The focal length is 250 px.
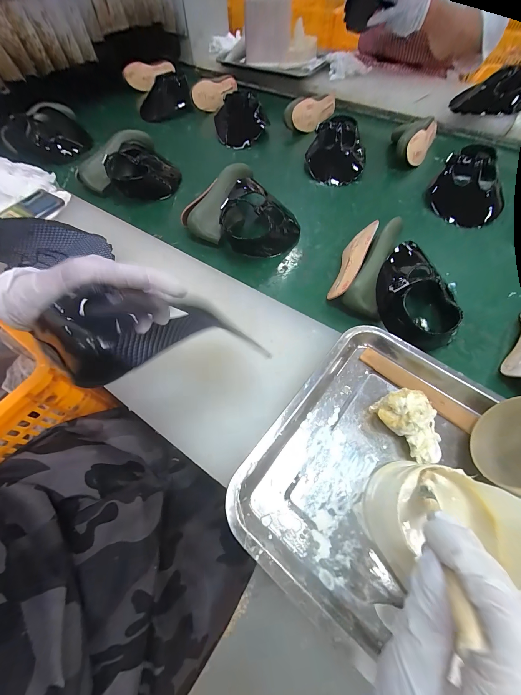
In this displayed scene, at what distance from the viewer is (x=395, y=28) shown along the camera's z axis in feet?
2.261

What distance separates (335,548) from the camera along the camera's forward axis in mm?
236

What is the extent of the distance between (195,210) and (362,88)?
0.672m

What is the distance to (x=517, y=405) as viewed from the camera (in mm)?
253

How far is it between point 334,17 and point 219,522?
71.98 inches

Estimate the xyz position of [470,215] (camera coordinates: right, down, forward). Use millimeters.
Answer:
(441, -278, 529)

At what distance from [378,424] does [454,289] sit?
0.317 meters

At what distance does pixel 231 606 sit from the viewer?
1.097 ft

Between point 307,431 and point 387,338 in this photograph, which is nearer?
point 307,431

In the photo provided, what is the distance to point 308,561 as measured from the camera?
0.232 m

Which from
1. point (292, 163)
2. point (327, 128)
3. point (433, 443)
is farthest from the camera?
point (292, 163)

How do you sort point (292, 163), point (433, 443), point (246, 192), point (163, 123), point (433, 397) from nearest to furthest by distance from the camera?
point (433, 443), point (433, 397), point (246, 192), point (292, 163), point (163, 123)

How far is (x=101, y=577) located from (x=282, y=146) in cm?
97.0

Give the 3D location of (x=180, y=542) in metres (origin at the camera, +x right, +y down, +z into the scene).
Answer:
(-0.106, 0.259, 0.331)

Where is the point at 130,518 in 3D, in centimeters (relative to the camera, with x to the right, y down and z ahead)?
(-15.3, 20.1, 29.3)

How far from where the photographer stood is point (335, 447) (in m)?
0.279

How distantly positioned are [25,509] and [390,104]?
1133 mm

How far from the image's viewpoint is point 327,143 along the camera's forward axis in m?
0.615

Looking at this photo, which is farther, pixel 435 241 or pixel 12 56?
pixel 12 56

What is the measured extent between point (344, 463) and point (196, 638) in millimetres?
263

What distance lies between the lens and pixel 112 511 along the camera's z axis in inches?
11.27

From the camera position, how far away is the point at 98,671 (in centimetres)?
23.3

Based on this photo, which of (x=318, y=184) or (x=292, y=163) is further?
(x=292, y=163)
